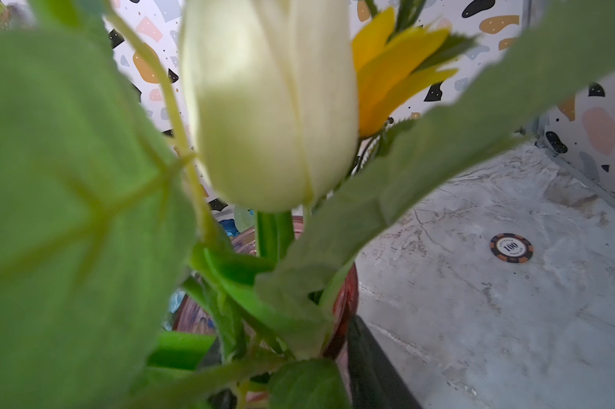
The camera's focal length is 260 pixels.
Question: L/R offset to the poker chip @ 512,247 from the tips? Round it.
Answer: 26 centimetres right to line up with the poker chip @ 512,247.

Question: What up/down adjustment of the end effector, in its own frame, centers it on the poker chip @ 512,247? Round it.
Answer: The up/down offset of the poker chip @ 512,247 from the tool axis, in the gripper's own frame, is 12 centimetres down.

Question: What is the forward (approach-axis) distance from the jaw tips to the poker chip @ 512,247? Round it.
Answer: The poker chip @ 512,247 is 18 centimetres ahead.

